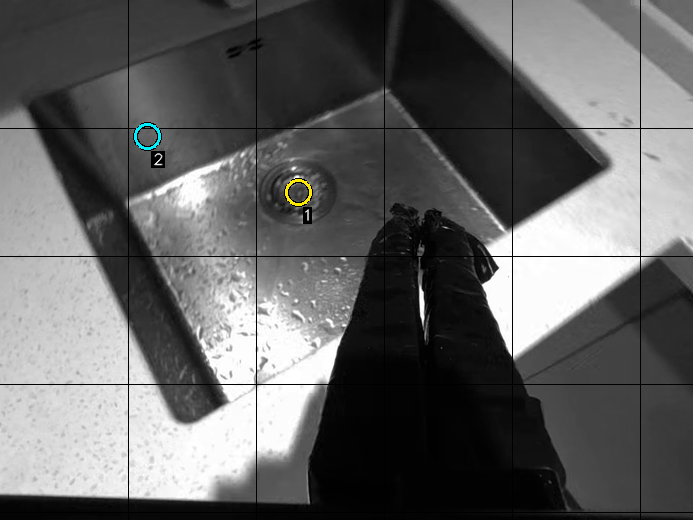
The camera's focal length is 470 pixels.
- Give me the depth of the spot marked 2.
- 63.4 cm
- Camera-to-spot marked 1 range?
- 72.4 cm
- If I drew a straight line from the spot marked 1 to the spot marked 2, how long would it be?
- 21.6 cm
